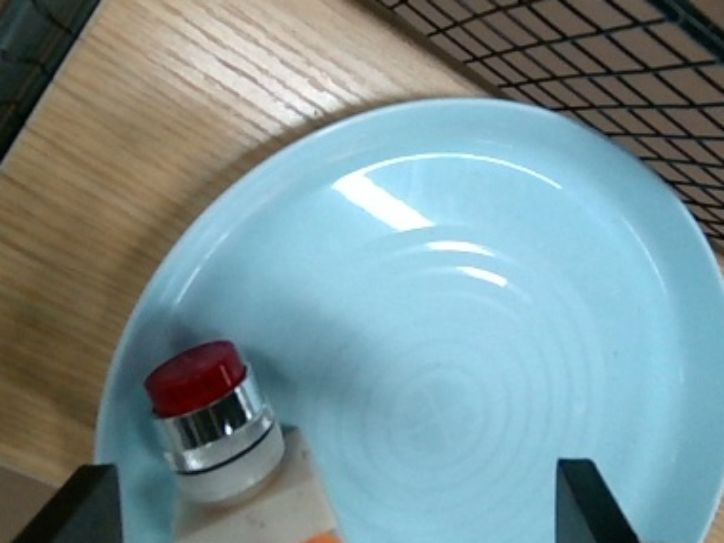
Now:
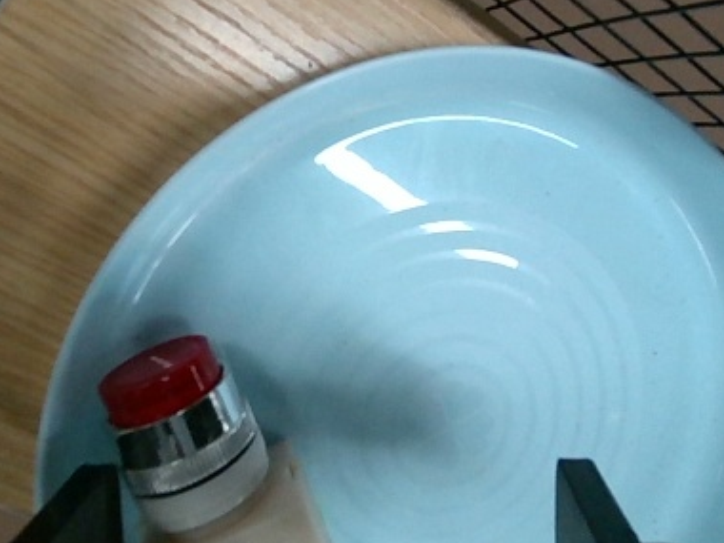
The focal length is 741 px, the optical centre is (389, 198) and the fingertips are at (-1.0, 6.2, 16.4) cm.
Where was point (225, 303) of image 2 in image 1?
[248, 312]
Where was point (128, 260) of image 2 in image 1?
[168, 278]
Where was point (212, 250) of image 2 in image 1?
[238, 266]
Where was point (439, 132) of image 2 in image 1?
[426, 166]
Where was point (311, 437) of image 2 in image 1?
[319, 426]
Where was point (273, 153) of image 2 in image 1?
[288, 186]
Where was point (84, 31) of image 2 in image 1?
[128, 88]
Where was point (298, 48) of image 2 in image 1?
[305, 99]
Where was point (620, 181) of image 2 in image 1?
[581, 207]
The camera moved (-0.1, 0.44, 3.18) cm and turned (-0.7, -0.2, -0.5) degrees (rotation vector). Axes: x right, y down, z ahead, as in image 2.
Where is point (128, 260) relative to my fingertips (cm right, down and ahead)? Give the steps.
Same point in image 1: (168, 278)
Lens distortion: small
Corrected for the turn = (168, 278) rotated by (0.7, 0.2, 0.5) degrees = (170, 267)
Parallax in x = 170 - 128 = 42 px
Pixels from centre = 170 - 389 = -219 px
Depth = (focal length * move right - pixels from centre * move ahead) / parallax = (741 * (-0.1) - (-219) * 3.18) / 42 = (-74.1 - (-696.42)) / 42 = 622.32 / 42 = 14.8 cm
Right of the camera = (x - centre x) * depth / focal length = (128 - 389) * 14.8 / 741 = -5.2 cm
Down from the camera = (y - centre y) * depth / focal length = (260 - 198) * 14.8 / 741 = 1.2 cm
Offset = (right, down, depth) - fingertips = (-5.2, 1.2, 14.8) - (-1.0, 6.2, 16.4) = (-4.2, -5.0, -1.6) cm
Between the fingers? no
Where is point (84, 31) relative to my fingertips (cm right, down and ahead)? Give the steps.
Same point in image 1: (128, 88)
Lens distortion: small
Corrected for the turn = (128, 88) rotated by (0.7, 0.2, 0.5) degrees = (131, 77)
Parallax in x = 131 - 84 = 47 px
Pixels from centre = 131 - 389 = -258 px
Depth = (focal length * move right - pixels from centre * move ahead) / parallax = (741 * (-0.1) - (-258) * 3.18) / 47 = (-74.1 - (-820.44)) / 47 = 746.34 / 47 = 15.9 cm
Right of the camera = (x - centre x) * depth / focal length = (84 - 389) * 15.9 / 741 = -6.5 cm
Down from the camera = (y - centre y) * depth / focal length = (31 - 198) * 15.9 / 741 = -3.6 cm
Offset = (right, down, depth) - fingertips = (-6.5, -3.6, 15.9) - (-1.0, 6.2, 16.4) = (-5.5, -9.8, -0.5) cm
Between the fingers? no
